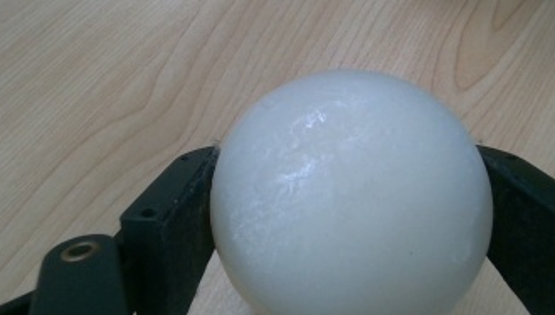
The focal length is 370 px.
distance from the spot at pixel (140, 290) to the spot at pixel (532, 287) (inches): 3.1
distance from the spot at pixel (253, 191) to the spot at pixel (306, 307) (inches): 1.0
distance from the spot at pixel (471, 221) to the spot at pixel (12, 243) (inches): 6.7
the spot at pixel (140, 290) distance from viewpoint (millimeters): 71
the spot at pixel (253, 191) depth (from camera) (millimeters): 74
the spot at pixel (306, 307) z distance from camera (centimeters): 6.8
